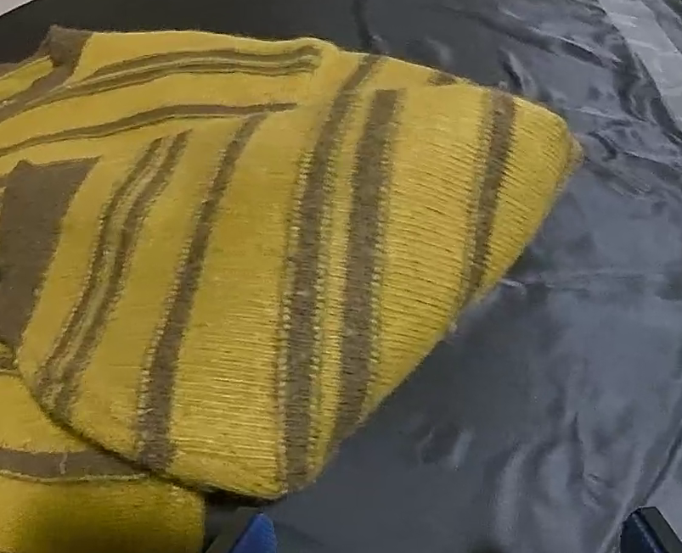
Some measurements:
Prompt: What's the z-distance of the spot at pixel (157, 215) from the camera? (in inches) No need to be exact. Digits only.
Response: 8

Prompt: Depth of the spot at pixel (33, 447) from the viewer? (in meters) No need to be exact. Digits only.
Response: 0.17

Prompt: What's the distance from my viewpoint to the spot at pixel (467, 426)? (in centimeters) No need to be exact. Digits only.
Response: 17

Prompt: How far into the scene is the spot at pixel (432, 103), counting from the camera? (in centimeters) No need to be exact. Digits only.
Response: 18

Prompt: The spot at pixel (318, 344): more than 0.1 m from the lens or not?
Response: Yes.

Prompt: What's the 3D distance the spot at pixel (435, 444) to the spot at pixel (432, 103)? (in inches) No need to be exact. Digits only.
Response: 5

